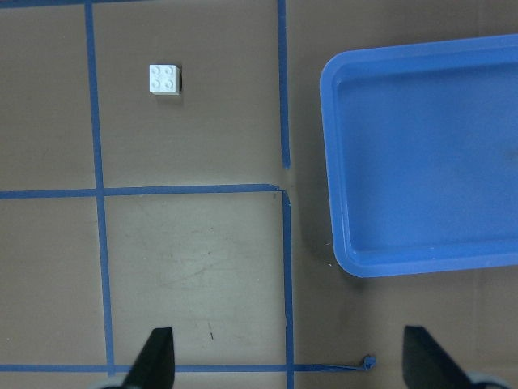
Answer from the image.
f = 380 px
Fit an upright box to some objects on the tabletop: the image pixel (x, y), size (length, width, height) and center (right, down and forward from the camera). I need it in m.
1. white toy brick: [164, 79], [0.034, 0.032, 0.021], [-0.115, -0.139, 0.464] m

